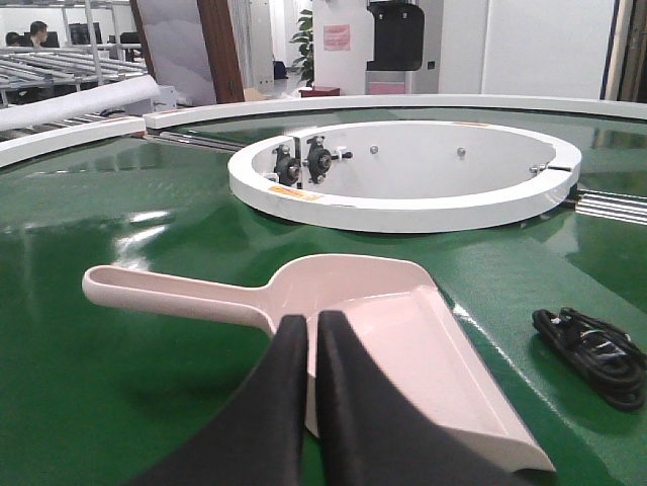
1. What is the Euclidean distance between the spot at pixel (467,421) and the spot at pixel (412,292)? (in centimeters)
Around 16.9 centimeters.
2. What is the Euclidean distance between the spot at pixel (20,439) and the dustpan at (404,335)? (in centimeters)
Around 28.8 centimeters.
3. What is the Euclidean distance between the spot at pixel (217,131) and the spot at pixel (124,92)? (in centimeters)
Around 60.3 centimeters.
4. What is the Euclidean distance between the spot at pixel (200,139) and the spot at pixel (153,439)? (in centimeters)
Around 103.5 centimeters.
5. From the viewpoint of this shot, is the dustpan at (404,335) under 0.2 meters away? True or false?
False.
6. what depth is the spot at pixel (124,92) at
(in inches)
70.4 inches.
